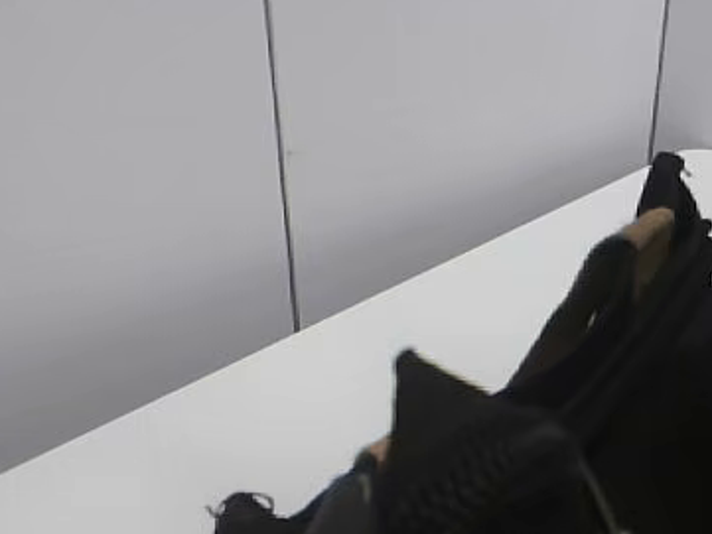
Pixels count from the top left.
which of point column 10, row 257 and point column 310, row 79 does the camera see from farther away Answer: Point column 310, row 79.
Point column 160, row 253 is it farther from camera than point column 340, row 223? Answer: No.
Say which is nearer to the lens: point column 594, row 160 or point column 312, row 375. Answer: Point column 312, row 375.
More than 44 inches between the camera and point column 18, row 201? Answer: No.
